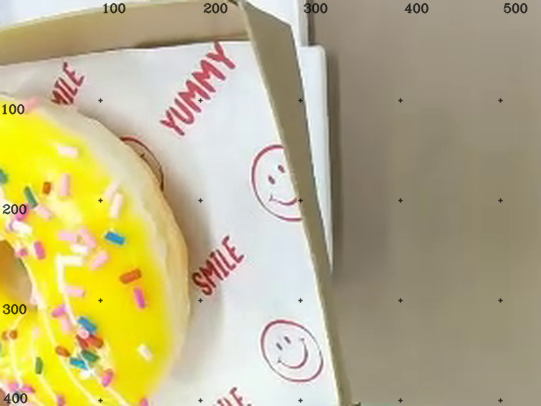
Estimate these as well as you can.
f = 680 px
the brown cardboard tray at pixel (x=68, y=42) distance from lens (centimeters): 15.7
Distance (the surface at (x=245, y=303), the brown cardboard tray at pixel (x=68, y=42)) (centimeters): 7.7
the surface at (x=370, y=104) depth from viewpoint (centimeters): 43.0
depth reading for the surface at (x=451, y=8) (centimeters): 39.2
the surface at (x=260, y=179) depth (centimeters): 15.3
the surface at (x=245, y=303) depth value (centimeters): 16.7
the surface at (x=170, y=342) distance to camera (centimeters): 15.7
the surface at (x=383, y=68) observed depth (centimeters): 42.0
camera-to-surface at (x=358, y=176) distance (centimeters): 44.8
